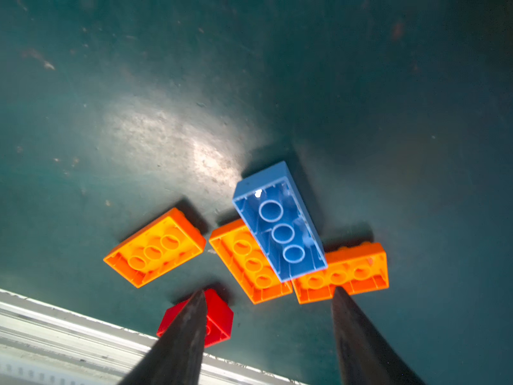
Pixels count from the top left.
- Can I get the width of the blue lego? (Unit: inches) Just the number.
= 1.3
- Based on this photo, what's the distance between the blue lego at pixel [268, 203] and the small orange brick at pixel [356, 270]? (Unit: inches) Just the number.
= 3.4
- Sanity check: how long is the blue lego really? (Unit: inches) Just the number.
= 2.6
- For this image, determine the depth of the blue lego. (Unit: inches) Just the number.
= 4.9
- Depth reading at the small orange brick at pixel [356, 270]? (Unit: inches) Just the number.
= 6.1
